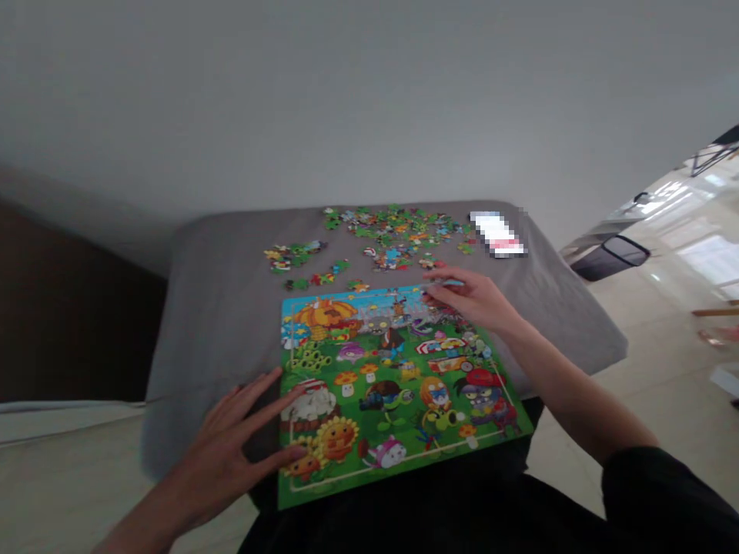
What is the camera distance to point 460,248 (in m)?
0.47

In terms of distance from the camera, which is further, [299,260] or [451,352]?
[299,260]

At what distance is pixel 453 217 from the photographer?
51.7 centimetres

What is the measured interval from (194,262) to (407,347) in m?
0.36

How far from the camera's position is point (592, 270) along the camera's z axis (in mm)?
1078

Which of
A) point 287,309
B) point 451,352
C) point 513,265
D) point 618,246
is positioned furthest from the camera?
point 618,246

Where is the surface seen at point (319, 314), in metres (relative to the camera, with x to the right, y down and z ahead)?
(-0.071, 0.073, 0.387)

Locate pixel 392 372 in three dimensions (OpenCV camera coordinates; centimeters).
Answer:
(3.2, 17.2, 33.2)

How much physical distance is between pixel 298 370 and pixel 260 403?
0.05 meters

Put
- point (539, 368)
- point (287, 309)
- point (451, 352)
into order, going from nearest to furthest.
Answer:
1. point (539, 368)
2. point (451, 352)
3. point (287, 309)

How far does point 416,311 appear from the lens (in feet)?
1.27

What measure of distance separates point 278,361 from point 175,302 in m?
0.18

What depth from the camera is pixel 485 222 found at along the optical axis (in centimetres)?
49.6

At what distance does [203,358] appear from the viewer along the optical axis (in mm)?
349

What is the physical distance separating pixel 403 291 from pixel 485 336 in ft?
0.53

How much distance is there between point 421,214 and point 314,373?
430 mm

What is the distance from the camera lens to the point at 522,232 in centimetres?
48.1

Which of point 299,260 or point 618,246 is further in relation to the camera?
point 618,246

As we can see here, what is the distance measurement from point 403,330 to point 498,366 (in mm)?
155

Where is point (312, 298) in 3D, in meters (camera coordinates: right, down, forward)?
(-0.084, 0.045, 0.403)

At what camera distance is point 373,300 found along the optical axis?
1.322 ft

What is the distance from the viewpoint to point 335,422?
0.30 meters

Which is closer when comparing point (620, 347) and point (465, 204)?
point (620, 347)
